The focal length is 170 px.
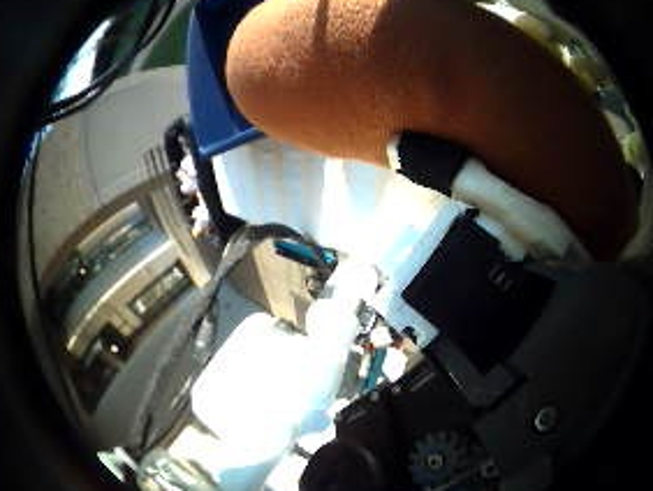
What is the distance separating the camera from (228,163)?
0.373m

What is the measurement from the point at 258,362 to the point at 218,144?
0.313 meters

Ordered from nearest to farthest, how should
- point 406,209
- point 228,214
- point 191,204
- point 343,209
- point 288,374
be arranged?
point 288,374, point 406,209, point 343,209, point 228,214, point 191,204

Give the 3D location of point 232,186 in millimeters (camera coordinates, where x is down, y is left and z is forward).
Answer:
(-150, 244, 410)

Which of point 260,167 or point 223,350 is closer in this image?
point 223,350

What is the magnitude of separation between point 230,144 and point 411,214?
0.285 metres

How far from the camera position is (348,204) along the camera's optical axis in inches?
11.39

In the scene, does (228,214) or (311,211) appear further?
(228,214)

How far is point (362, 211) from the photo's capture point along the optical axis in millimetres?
284

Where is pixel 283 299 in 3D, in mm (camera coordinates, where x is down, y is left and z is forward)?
(834, 659, 2610)

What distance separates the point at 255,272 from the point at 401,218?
2614mm

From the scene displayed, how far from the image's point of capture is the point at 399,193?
0.237 m

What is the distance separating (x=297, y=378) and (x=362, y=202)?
0.267 meters

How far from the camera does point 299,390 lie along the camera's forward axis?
174mm

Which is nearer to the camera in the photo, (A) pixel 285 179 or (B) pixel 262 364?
(B) pixel 262 364

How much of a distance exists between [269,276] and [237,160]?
2.219 meters

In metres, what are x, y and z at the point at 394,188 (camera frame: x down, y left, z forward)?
(-0.082, -0.099, 0.237)

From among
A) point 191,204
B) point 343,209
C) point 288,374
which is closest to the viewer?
point 288,374

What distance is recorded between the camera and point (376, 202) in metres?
0.263

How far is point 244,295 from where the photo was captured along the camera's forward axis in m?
3.540

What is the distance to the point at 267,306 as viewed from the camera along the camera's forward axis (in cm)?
317.4

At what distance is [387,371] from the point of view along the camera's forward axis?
65.5cm

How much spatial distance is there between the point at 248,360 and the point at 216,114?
415 mm
